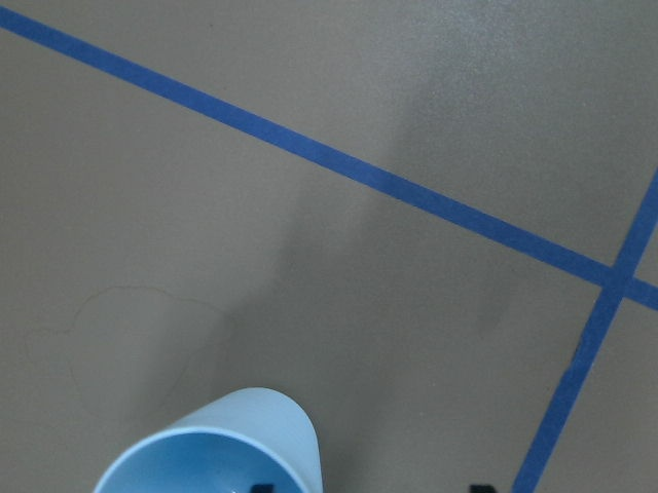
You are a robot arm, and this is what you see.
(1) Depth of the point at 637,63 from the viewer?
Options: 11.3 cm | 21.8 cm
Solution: 21.8 cm
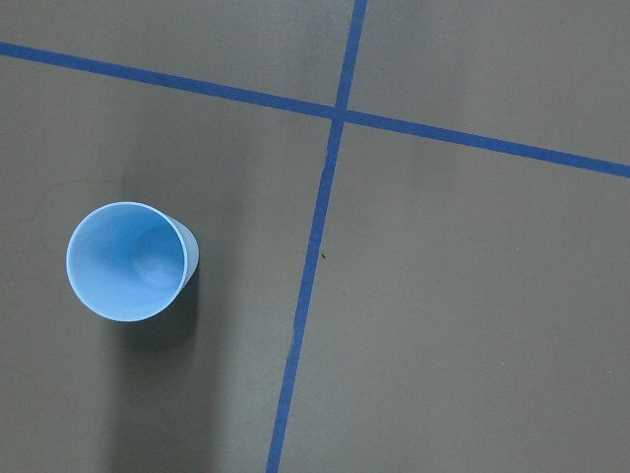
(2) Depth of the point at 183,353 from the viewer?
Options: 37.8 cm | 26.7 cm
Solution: 37.8 cm
